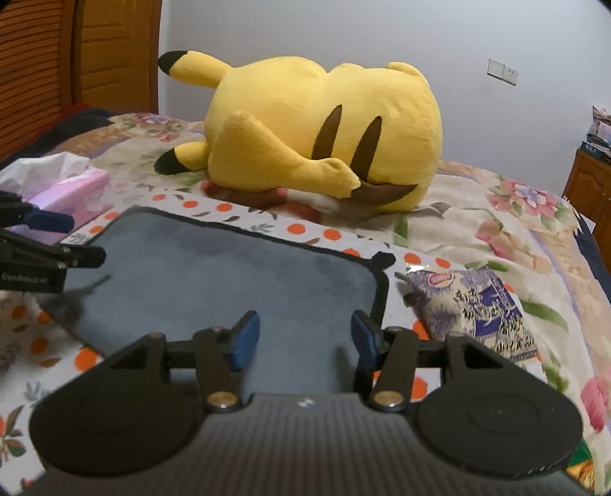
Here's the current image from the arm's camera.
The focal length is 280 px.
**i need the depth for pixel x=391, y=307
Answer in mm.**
Around 244 millimetres

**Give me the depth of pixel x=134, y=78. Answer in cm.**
Around 123.7 centimetres

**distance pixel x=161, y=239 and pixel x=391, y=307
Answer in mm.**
Around 236 millimetres

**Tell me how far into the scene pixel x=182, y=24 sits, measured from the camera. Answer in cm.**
Around 120.5 centimetres

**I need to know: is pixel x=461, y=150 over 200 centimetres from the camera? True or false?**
False

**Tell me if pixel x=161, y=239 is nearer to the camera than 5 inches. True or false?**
False

